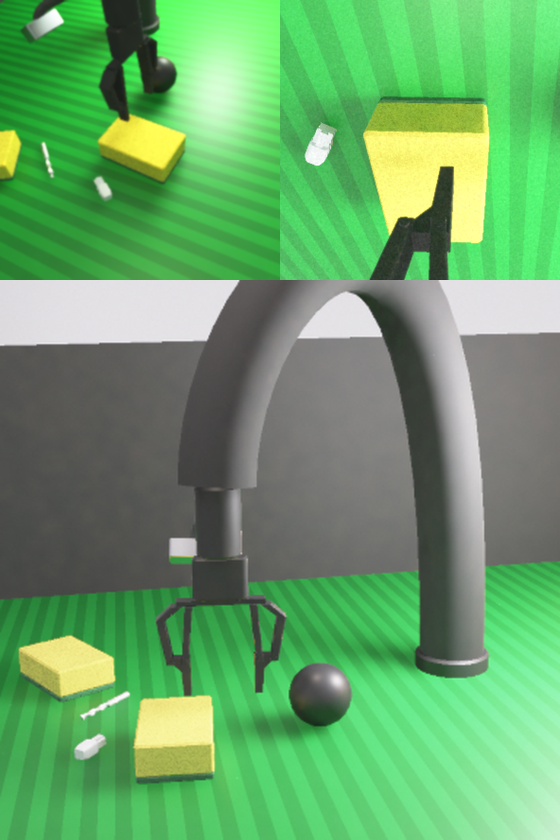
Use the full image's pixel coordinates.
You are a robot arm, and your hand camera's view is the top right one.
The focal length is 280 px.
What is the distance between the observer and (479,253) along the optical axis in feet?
1.045

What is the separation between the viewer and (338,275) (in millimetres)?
391

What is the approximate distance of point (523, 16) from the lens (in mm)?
140

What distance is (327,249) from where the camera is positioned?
0.348 m

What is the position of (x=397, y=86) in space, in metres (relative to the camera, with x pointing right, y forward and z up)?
(-0.015, 0.186, 0.036)

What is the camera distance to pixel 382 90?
7.47 inches

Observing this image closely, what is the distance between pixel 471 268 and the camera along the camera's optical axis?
0.341 metres

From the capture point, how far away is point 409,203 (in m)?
0.205

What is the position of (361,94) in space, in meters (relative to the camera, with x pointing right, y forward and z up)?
(-0.039, 0.195, 0.032)

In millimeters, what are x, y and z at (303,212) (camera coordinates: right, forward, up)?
(-110, 304, -66)

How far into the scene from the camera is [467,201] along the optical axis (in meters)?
0.195

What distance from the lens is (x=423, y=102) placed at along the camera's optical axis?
0.604ft
